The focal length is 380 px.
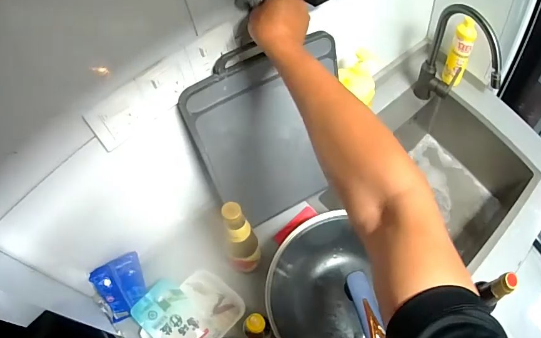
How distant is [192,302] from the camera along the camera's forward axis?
74.9 cm

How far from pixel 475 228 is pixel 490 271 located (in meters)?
0.628

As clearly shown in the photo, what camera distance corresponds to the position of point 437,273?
26.5 cm

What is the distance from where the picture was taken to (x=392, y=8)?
88.4 cm

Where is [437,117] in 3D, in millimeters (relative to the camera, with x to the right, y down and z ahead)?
(520, -184, 1116)

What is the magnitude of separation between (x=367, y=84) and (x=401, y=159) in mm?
493

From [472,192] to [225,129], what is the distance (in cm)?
83.2

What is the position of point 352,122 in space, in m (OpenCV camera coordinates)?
(0.084, -0.050, 0.387)

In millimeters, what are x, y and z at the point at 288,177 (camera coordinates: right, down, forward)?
(38, 18, 826)

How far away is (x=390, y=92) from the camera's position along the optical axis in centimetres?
103.4

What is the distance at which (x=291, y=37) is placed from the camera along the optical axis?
0.478 meters

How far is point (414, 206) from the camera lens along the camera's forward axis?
1.043 ft

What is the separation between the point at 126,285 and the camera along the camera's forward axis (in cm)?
72.0

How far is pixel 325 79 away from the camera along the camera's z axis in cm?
42.7

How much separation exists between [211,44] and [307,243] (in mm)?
455

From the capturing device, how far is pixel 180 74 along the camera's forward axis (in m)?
0.547

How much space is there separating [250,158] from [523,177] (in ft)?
2.672
